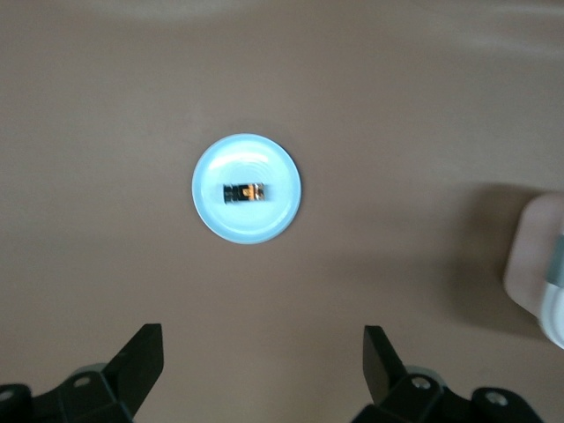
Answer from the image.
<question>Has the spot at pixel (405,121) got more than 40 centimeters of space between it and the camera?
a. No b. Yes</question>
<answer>b. Yes</answer>
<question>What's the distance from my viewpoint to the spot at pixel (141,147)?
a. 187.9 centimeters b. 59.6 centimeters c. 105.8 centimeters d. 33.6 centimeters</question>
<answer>b. 59.6 centimeters</answer>
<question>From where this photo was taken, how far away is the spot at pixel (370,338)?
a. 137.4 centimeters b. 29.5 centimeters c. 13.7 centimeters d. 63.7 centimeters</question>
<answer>c. 13.7 centimeters</answer>
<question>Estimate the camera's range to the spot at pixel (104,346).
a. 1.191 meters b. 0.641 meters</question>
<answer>b. 0.641 meters</answer>
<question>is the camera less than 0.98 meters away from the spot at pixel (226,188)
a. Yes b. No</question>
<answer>a. Yes</answer>
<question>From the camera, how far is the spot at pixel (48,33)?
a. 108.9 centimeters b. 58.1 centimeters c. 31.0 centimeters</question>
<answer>b. 58.1 centimeters</answer>
